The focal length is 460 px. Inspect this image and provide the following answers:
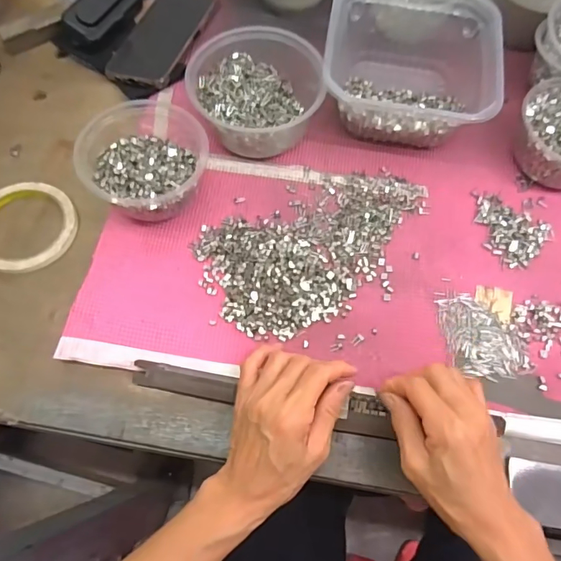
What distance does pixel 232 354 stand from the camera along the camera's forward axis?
1.320 ft

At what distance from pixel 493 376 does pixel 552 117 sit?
0.880ft

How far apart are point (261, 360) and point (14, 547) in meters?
0.432

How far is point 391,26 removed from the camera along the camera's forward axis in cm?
57.7

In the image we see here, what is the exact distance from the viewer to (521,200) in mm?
478

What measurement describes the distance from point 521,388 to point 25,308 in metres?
0.458

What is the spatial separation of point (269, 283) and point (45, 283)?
8.45 inches

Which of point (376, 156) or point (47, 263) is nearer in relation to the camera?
point (47, 263)

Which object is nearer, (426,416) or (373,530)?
(426,416)

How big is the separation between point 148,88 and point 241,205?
0.184 metres

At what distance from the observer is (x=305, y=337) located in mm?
411

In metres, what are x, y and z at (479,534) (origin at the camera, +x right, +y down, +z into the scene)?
(0.131, 0.167, 0.291)

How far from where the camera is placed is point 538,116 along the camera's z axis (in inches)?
17.96

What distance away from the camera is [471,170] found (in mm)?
492

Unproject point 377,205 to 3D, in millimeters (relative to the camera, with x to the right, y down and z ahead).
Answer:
(99, -76, 466)

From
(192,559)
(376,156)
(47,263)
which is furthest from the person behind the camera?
(376,156)

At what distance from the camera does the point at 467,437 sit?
300 mm

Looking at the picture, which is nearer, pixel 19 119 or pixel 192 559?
pixel 192 559

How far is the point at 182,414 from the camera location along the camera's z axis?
0.392m

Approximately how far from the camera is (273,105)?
1.615 ft

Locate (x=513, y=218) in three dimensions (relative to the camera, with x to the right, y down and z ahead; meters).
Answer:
(0.239, -0.063, 0.465)

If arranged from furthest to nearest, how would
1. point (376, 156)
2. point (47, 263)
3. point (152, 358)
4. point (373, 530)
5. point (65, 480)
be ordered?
1. point (373, 530)
2. point (65, 480)
3. point (376, 156)
4. point (47, 263)
5. point (152, 358)

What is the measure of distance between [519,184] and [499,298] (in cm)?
14.0
